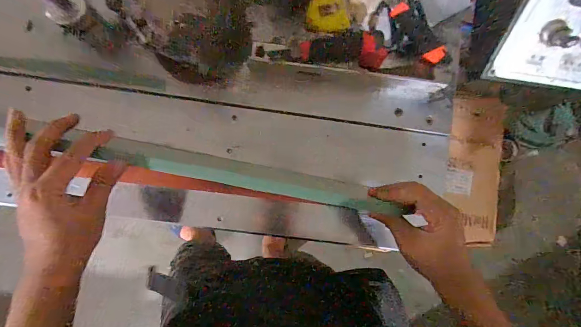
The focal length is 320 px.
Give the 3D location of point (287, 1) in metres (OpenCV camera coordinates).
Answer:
(-0.006, -0.267, 0.531)

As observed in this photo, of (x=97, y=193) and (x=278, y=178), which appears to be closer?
(x=97, y=193)

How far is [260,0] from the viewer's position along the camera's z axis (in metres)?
0.531

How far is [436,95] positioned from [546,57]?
0.530 feet

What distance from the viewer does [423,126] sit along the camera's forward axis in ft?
1.908

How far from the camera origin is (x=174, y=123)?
0.562 metres

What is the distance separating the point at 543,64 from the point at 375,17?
265 millimetres

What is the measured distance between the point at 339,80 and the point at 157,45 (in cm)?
31.3

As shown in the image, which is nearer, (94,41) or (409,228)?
(409,228)

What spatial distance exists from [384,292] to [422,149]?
0.259 metres

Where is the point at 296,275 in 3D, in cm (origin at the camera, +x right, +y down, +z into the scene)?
(1.0, 20.0, 57.6)

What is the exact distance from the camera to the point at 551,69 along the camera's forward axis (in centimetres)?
44.8

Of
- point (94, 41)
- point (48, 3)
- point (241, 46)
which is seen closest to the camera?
point (48, 3)

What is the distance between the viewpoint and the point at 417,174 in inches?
23.39

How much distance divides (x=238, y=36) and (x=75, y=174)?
33.7cm

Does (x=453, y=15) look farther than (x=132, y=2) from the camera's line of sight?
Yes

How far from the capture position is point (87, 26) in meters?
0.470

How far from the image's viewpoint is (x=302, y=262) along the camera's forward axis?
23.02 inches

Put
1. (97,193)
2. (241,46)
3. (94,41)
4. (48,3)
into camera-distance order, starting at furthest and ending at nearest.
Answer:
(241,46) > (94,41) > (48,3) > (97,193)

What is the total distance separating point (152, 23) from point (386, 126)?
43.4cm

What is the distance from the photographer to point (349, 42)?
555mm

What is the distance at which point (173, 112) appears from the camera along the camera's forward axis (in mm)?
559

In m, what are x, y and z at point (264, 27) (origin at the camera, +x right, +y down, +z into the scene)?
(-0.044, -0.232, 0.550)
